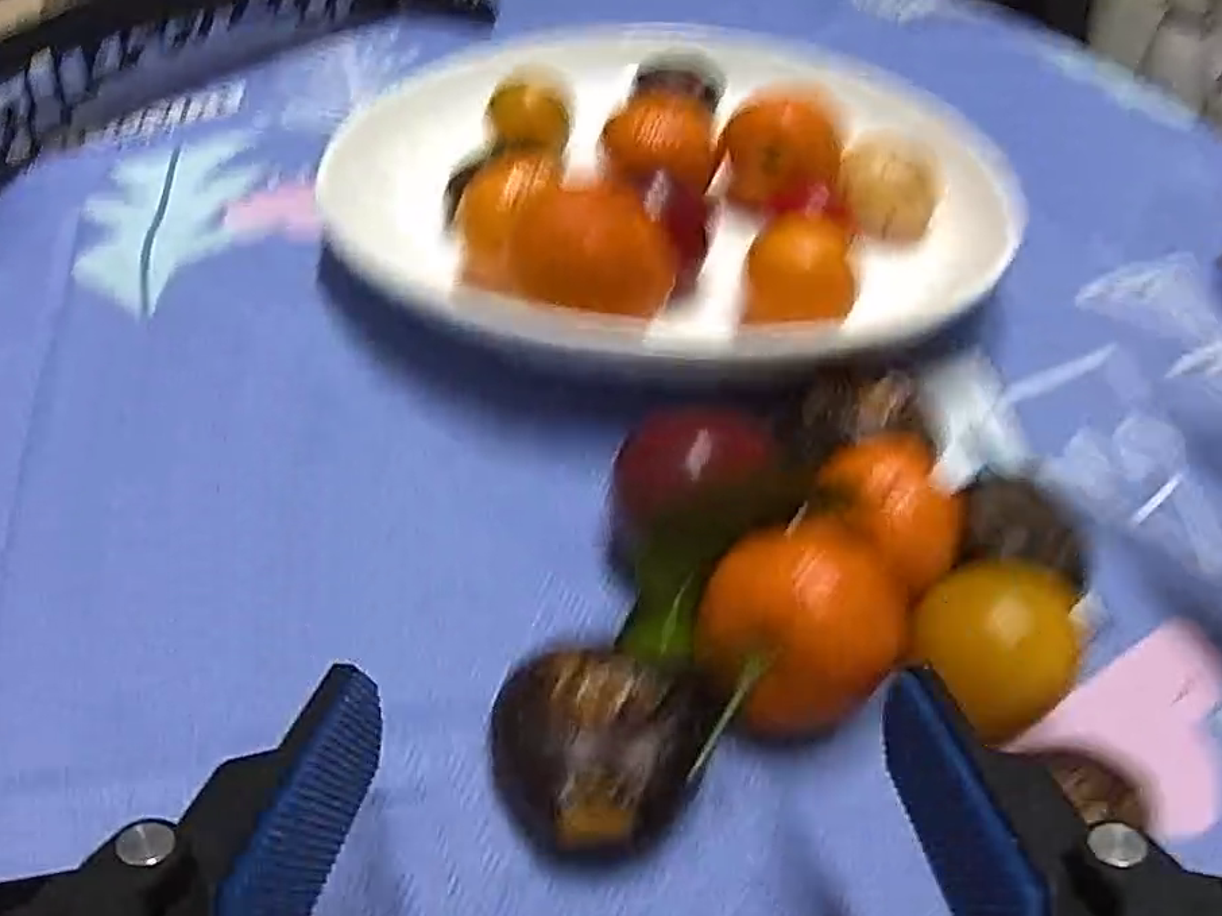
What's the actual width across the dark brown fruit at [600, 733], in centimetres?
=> 3.9
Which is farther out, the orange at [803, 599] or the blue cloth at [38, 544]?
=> blue cloth
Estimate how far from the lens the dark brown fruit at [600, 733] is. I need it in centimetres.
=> 14.3
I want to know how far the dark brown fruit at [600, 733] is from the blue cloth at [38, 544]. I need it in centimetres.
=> 17.3
